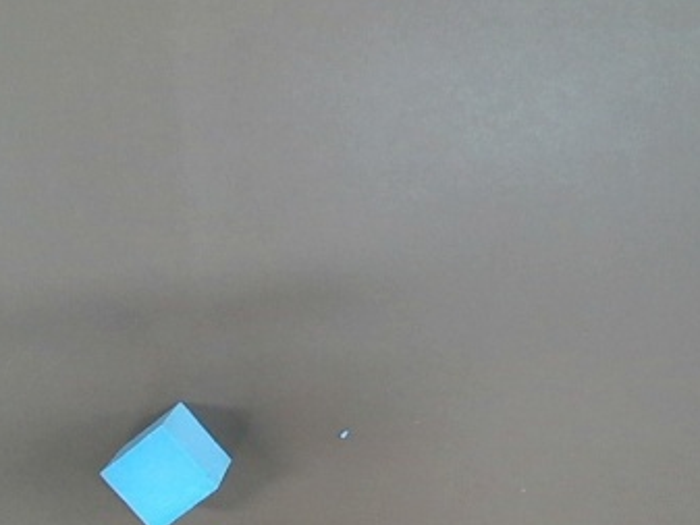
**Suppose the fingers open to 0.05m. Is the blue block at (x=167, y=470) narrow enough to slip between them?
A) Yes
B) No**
B) No

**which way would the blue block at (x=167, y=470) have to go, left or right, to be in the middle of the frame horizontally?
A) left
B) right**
B) right

